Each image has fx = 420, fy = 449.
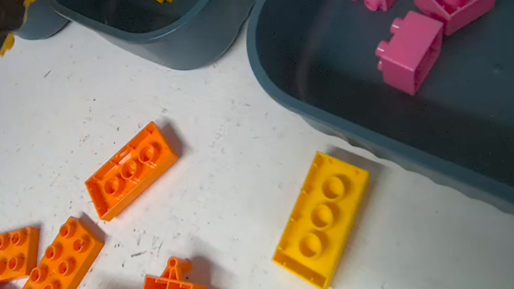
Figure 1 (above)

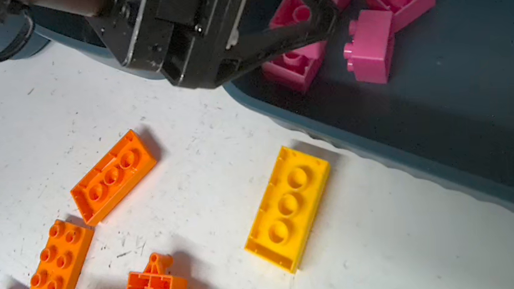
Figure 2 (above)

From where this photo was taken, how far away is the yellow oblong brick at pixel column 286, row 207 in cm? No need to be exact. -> 26 cm
